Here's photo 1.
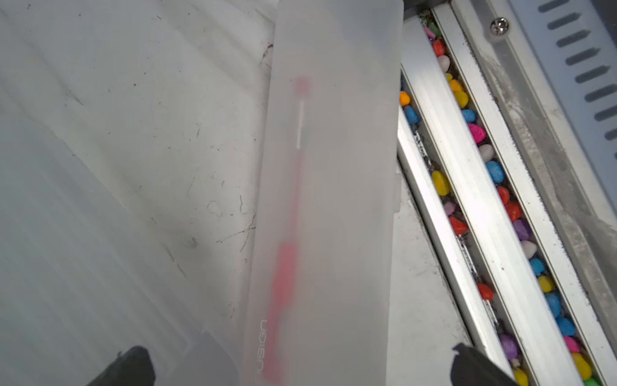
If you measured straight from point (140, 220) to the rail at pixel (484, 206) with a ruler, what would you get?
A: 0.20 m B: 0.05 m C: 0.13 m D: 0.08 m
A
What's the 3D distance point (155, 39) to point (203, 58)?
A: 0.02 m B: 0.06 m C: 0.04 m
C
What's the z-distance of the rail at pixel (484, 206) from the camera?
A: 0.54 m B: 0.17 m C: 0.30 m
B
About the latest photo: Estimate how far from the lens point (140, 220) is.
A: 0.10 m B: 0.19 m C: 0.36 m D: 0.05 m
B
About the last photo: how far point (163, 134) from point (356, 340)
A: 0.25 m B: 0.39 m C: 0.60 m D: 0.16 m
D
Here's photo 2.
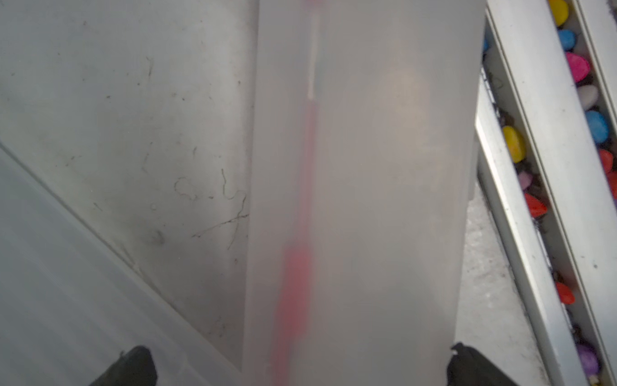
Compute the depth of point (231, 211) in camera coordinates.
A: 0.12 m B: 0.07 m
A
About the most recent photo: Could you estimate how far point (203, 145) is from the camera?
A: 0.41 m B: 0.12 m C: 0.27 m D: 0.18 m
B
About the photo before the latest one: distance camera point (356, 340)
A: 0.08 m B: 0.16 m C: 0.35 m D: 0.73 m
B
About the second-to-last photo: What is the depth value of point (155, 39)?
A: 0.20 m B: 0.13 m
A
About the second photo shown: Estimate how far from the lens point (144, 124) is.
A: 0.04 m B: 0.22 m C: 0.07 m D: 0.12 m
D
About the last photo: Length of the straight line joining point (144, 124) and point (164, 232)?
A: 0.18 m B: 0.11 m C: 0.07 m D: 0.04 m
D
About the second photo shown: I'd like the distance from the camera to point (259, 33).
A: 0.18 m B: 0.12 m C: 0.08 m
B
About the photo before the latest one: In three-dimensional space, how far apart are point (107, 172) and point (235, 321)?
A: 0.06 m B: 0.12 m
B
